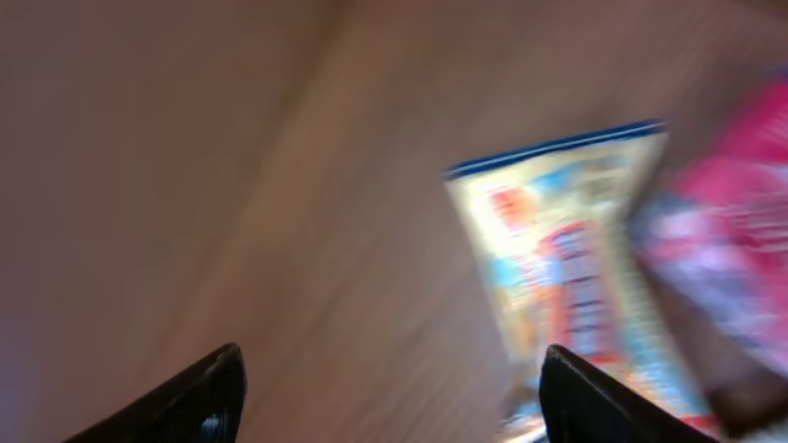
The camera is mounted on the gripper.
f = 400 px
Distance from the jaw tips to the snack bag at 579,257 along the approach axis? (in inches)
6.4 inches.
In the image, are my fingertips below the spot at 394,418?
No.
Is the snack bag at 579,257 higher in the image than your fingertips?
Yes.
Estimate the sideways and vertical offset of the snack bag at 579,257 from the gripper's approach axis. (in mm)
Go 127 millimeters right and 64 millimeters down.
